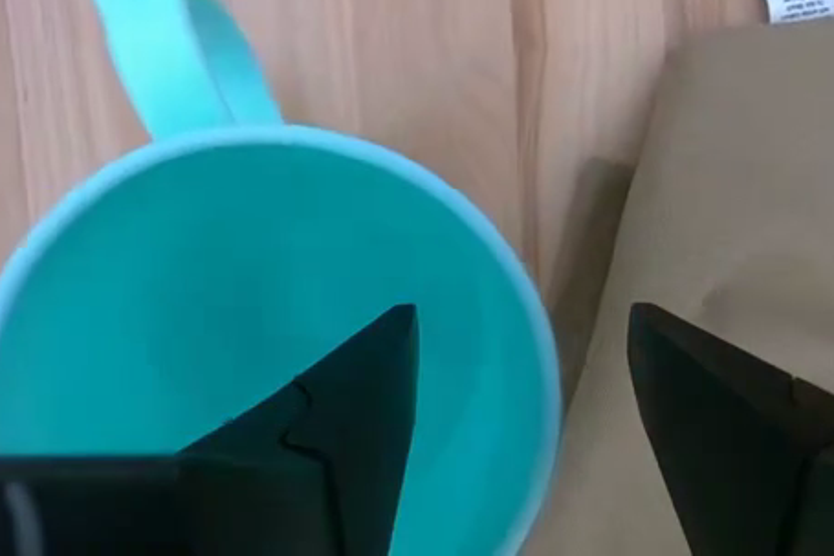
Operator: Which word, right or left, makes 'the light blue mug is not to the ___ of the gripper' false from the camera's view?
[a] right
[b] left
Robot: [b]
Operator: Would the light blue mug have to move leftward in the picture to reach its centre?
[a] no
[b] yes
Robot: [a]
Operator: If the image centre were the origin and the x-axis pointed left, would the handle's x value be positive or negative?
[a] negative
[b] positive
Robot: [b]
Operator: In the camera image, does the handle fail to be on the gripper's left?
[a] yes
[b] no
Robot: [b]
